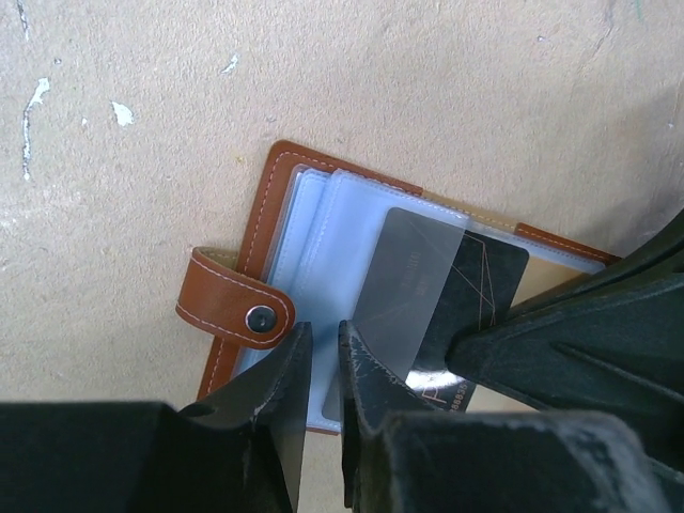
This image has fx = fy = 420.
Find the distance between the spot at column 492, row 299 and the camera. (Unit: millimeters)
166 mm.
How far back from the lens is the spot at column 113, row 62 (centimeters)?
It's about 12.3 cm away.
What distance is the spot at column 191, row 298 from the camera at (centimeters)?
I'd estimate 13.1 cm.
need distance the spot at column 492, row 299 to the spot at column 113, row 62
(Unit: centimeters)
Looks like 15.4 cm.
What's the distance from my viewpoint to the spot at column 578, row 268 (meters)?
0.174 m or so.
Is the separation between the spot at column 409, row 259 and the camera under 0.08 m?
no
